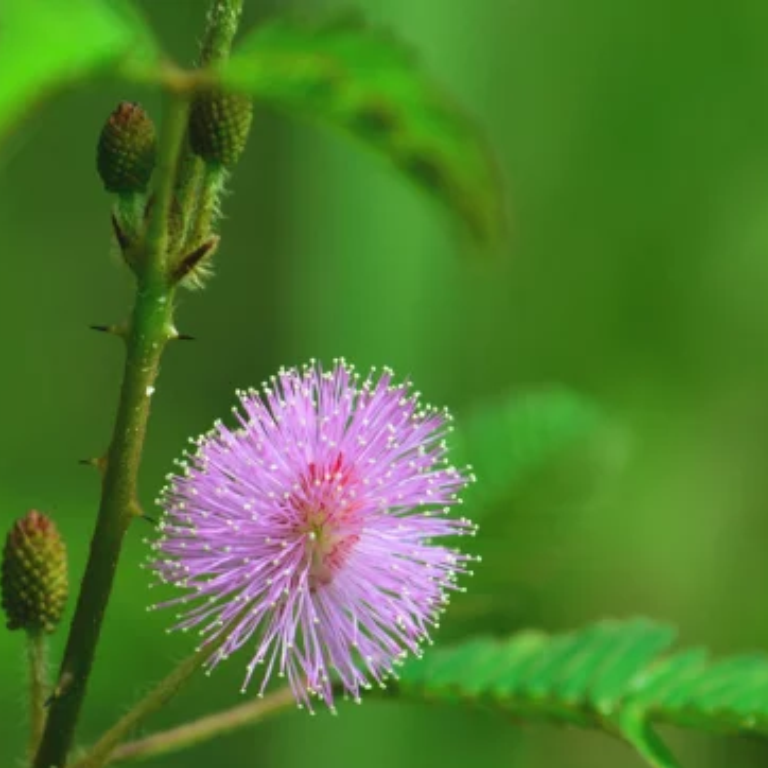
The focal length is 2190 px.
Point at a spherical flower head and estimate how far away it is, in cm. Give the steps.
Location: (317, 529)
Endpoints: (249, 682), (385, 372)
Size in pixels = sqrt((385 - 249)^2 + (682 - 372)^2) = 339 px
Physical size ≈ 2.2 cm
Depth = focal length * physical size / size in pixels = 2190 * 2.2 / 339 = 14.2 cm
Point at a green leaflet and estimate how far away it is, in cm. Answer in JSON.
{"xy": [682, 692], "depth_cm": 14.3}
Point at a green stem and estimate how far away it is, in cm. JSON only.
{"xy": [90, 597], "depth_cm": 12.1}
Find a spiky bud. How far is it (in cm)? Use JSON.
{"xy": [35, 576], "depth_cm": 13.1}
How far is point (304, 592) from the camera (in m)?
0.15
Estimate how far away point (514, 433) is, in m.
0.17
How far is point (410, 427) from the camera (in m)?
0.15
